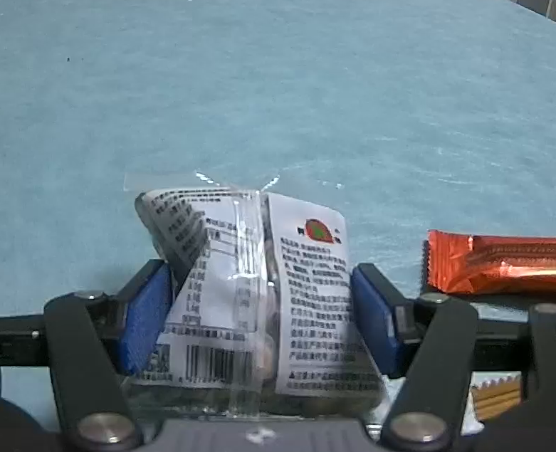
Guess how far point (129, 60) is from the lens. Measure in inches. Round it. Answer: Its depth is about 13 inches.
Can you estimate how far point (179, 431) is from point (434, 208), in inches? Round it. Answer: Somewhere around 7 inches.
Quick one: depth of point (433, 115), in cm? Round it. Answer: I'd estimate 29 centimetres.
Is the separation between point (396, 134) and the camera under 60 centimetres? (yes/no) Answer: yes
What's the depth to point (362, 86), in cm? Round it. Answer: Roughly 31 centimetres from the viewpoint.
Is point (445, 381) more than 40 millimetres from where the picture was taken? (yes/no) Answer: yes
